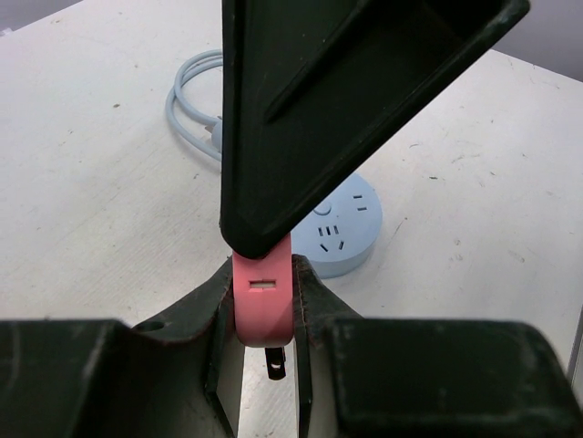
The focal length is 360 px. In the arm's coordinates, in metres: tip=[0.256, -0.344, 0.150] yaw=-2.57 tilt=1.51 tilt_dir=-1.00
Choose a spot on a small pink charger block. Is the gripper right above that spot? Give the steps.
Small pink charger block: pixel (261, 282)
Going straight down, the gripper lands at: (271, 262)
Offset right in the image ≈ -0.003 m
Offset up in the image ≈ -0.028 m
Image right, in the arm's axes = (cos(yaw), sin(yaw)) = (cos(-2.57), sin(-2.57)) = (-0.841, -0.541)
Image up, in the arm's axes = (-sin(yaw), cos(yaw)) = (0.541, -0.841)
Move = offset right * image right + offset up * image up = -0.003 * (-0.841, -0.541) + (-0.028) * (0.541, -0.841) = (-0.013, 0.025) m
Goal = tip + move = (0.256, -0.344) + (-0.013, 0.025) = (0.243, -0.319) m
Length of the move = sqrt((-0.013)^2 + 0.025^2) = 0.028 m
Lined up (within 0.02 m)? 0.028 >= 0.02, so no
